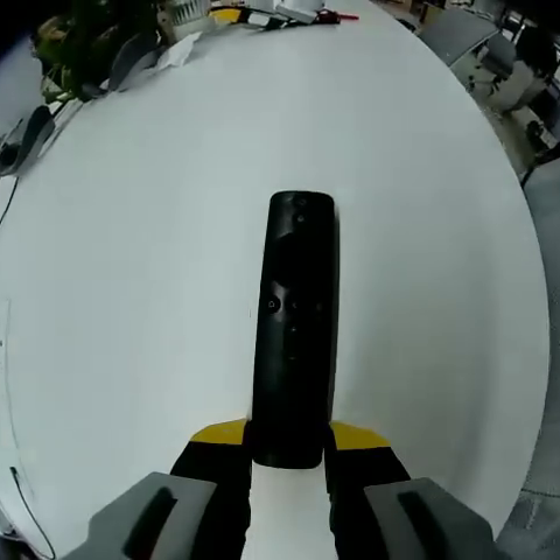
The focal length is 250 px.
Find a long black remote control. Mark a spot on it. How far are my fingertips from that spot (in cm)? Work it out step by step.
Where the fingertips would meet: pixel (285, 392), depth ~ 12.4 cm
Long black remote control: pixel (295, 361), depth ~ 10.6 cm
Forward = object depth - fingertip depth = 10.6 - 12.4 = -1.8 cm
Right of the fingertips ~ 0.5 cm
Down from the fingertips ~ -2.2 cm
Distance = sqrt(forward**2 + right**2 + down**2) = sqrt((-1.8)**2 + 0.5**2 + (-2.2)**2) = 2.9 cm
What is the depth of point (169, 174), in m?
0.16
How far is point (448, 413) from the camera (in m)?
0.12
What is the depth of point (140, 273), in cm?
14.2
